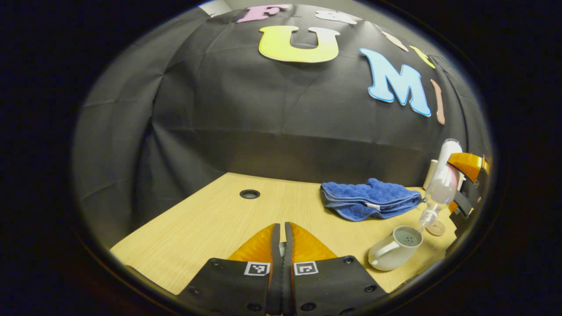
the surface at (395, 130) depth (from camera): 0.396 m.
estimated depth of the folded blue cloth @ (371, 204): 0.273 m.
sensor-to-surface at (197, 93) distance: 0.395 m.
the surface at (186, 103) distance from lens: 0.402 m.
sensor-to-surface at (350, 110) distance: 0.412 m.
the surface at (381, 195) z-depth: 0.321 m.
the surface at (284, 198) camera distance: 0.385 m.
